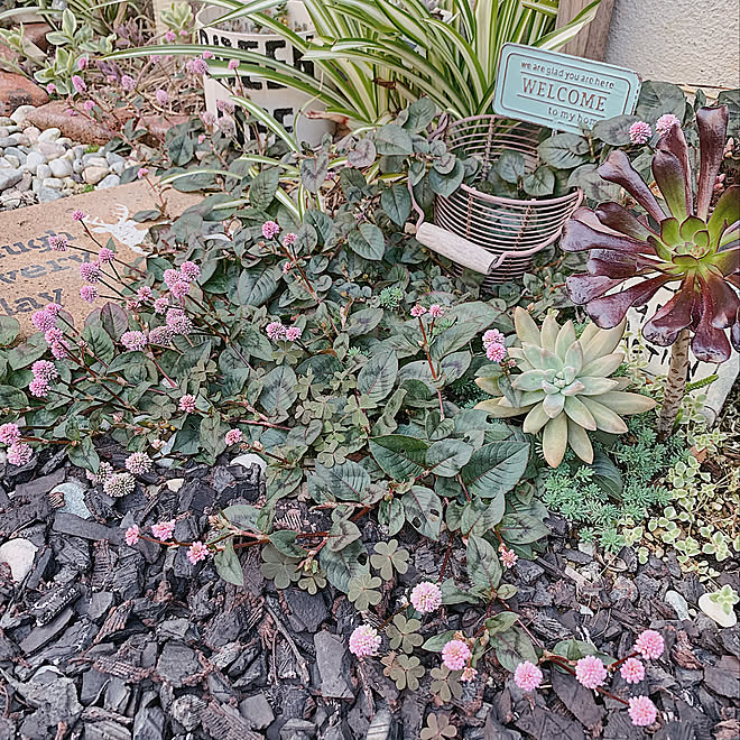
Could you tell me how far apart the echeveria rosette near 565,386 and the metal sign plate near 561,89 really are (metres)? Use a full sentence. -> Between the echeveria rosette near 565,386 and the metal sign plate near 561,89, the distance is 0.294 m.
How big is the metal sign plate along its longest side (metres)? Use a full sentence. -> End to end, the metal sign plate spans about 0.124 m.
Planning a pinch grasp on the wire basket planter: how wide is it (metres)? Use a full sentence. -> The true width of the wire basket planter is 0.163 m.
